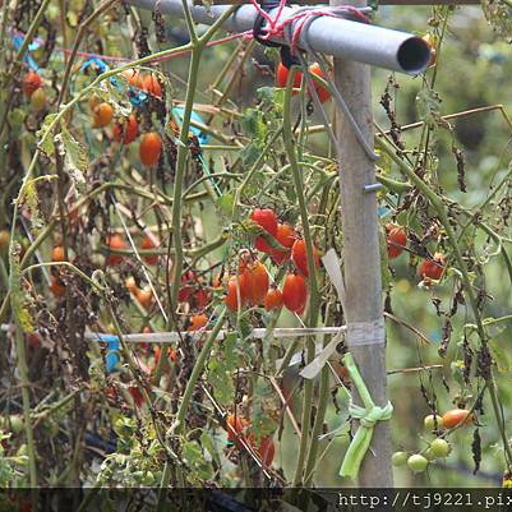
farther from camera (the cluster of tomato near (258, 273) vs pixel (12, 112)): pixel (12, 112)
the green plastic tie near (364, 421) z-depth: 6 ft
pixel (12, 112)–the cluster of tomato near (258, 273) distance: 2 ft
true distance the green plastic tie near (364, 421) to pixel (416, 236): 1 ft
pixel (416, 236) depth: 6 ft
